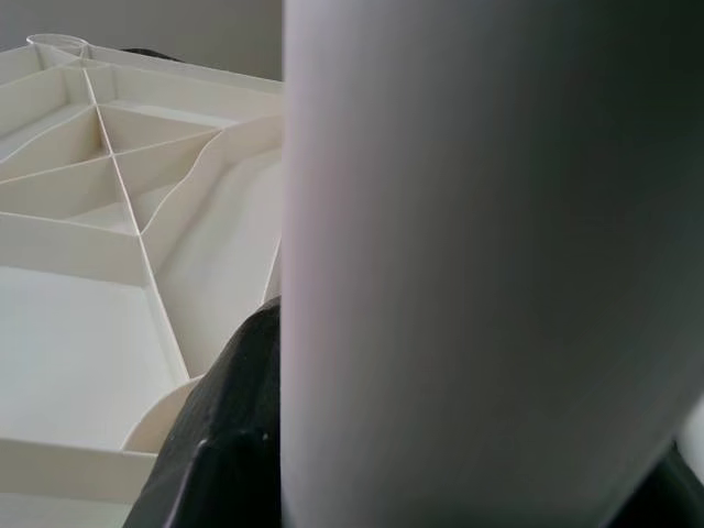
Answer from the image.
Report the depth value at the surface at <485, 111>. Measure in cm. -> Roughly 4.4 centimeters from the viewpoint.
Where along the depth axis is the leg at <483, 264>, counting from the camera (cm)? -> 5.1 centimeters.
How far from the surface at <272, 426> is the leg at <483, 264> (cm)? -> About 3.5 centimeters, straight-line.
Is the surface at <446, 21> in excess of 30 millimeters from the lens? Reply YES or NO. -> YES
